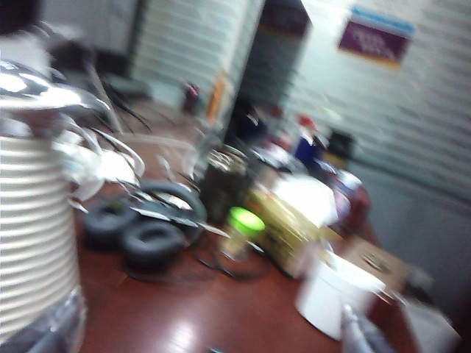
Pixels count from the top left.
On which side, left or right, of the fingers is the white pen holder at (333,298)?
right
In the direction the fingers point, how far is the big ribbed jug at (34,227) ahead of the jaws (mm)?
143
How far across, left or right, is the big ribbed jug at (34,227) from the jaws (mm)? Use signs: + is right.
-153
if the hand moves 400 mm straight ahead, does it still fall short of the white pen holder at (333,298)
True or false?
false
